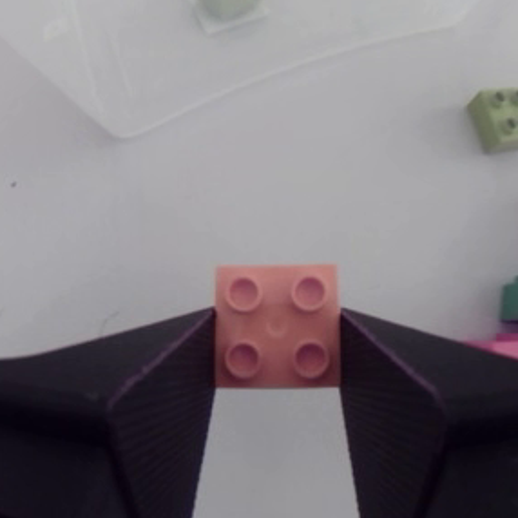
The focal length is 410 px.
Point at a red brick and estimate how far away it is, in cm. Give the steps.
Pixel: (278, 326)
Endpoints: (277, 265), (277, 388)
Size in the image = 388 − 265 = 123 px
Physical size ≈ 3.1 cm
Distance from the camera = focal length × physical size / size in the image = 410 × 3.1 / 123 = 10.3 cm
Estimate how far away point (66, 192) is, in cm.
19.1
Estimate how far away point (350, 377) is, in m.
0.086
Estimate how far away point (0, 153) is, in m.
0.196
